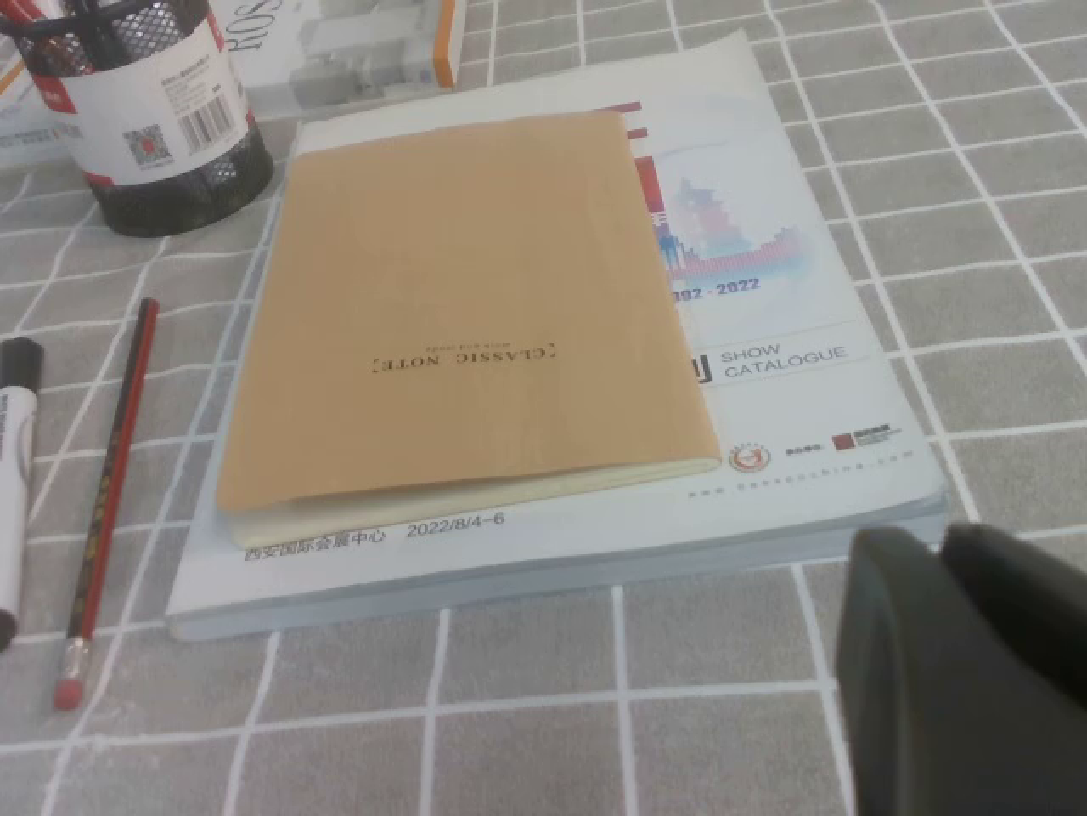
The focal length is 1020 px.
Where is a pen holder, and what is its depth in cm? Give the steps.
Location: (138, 84)
Endpoints: (62, 137), (232, 69)
Apparent size = sqrt((232 - 62)**2 + (137 - 69)**2) = 183 px
Physical size ~ 7.8 cm
Depth = focal length * physical size / apparent size = 1020 * 7.8 / 183 = 43.5 cm
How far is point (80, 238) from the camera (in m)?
0.48
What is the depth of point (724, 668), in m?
0.25
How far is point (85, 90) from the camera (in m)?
0.42
